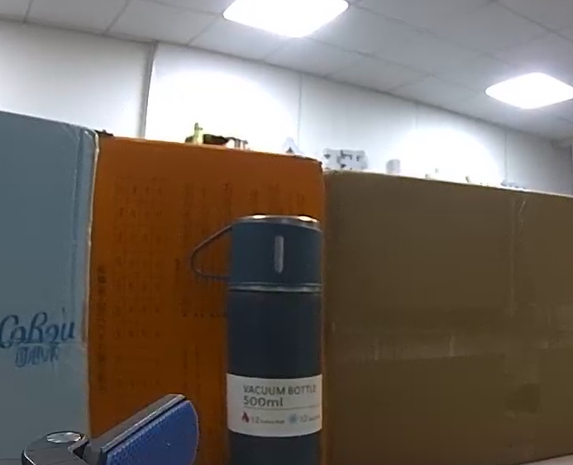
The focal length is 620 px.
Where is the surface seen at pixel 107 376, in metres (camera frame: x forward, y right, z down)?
(0.419, -0.130, 0.100)

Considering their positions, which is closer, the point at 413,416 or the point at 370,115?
the point at 413,416

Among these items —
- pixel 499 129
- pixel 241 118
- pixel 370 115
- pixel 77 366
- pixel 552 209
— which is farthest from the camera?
pixel 499 129

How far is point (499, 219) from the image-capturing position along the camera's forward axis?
0.57m

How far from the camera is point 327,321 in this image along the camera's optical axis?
19.77 inches

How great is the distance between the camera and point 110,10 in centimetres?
354.5

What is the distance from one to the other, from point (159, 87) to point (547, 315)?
3.75m

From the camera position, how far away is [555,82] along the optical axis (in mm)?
4264

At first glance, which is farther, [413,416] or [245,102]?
[245,102]

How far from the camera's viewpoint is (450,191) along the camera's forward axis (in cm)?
55.2

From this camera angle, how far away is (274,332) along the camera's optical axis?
15.46 inches

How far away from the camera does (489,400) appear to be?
21.35 inches

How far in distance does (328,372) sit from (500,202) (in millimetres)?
235

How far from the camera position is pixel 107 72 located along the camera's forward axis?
12.599 ft

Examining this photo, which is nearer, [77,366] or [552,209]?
[77,366]

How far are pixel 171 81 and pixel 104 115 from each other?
0.53 metres

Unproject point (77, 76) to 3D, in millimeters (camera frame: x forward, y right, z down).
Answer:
(3736, -1375, -991)

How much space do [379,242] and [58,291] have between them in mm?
275

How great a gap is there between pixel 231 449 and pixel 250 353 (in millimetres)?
69

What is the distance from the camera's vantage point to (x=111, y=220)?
431 mm

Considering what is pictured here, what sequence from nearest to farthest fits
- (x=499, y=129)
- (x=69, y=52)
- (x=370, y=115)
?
(x=69, y=52) → (x=370, y=115) → (x=499, y=129)

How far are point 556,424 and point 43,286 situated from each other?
0.50 metres

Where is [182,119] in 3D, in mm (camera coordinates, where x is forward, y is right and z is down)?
(4049, -710, -750)
